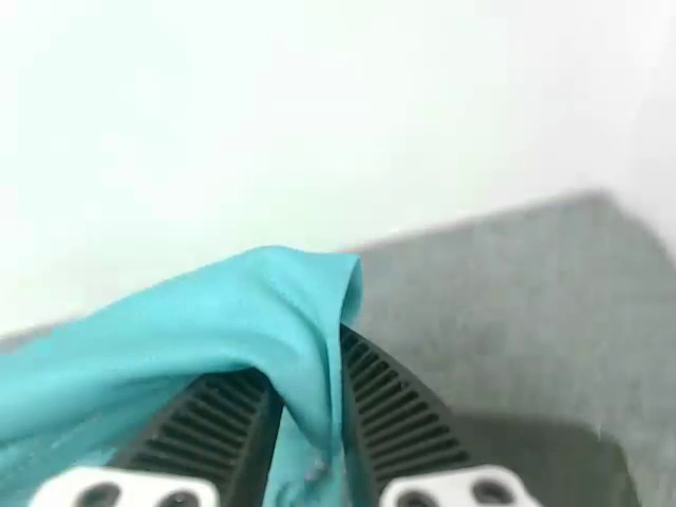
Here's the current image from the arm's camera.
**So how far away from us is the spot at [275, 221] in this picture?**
approx. 54.0 cm

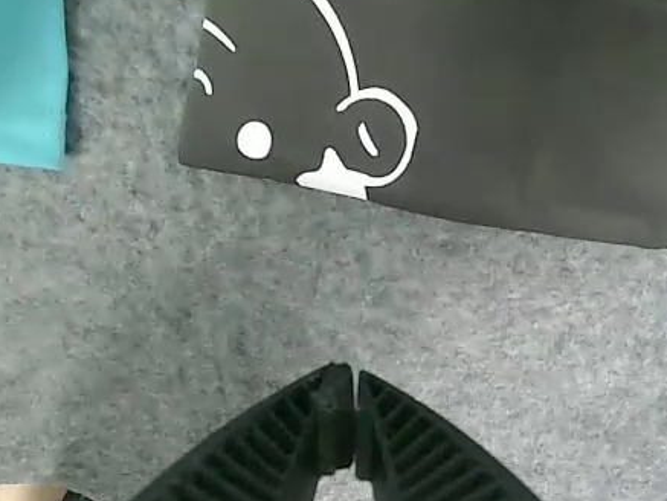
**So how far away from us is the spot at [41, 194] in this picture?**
approx. 23.3 cm

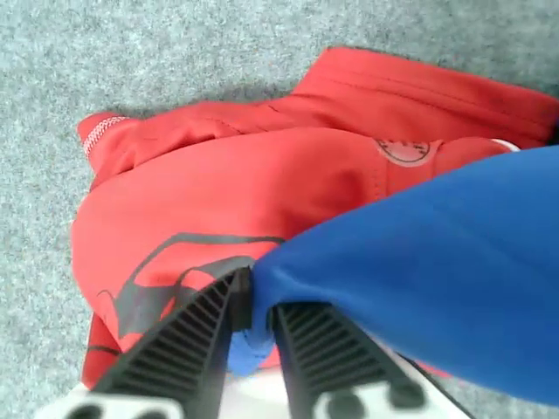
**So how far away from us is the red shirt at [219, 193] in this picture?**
approx. 14.8 cm

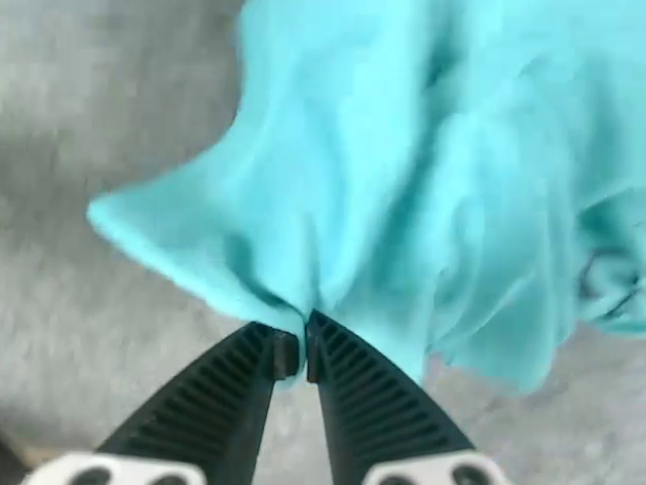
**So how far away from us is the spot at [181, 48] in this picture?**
approx. 17.7 cm

